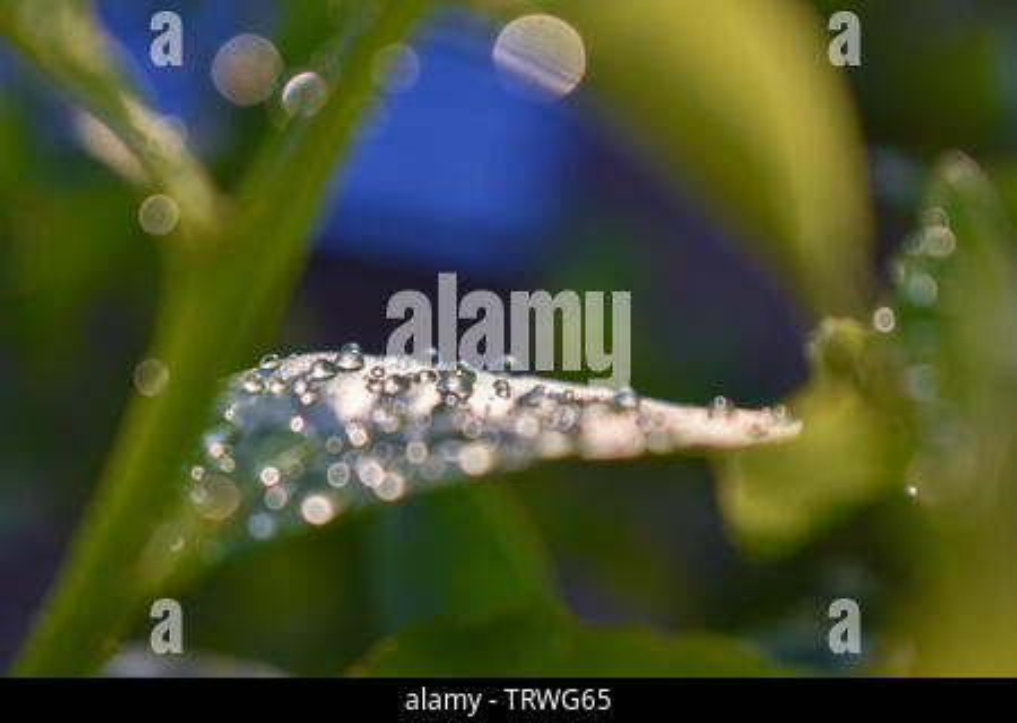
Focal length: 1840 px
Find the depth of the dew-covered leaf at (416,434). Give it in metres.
0.131 metres.

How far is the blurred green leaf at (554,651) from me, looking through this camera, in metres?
0.133 metres.

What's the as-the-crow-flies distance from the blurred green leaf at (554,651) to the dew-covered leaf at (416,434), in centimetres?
1.9 centimetres.

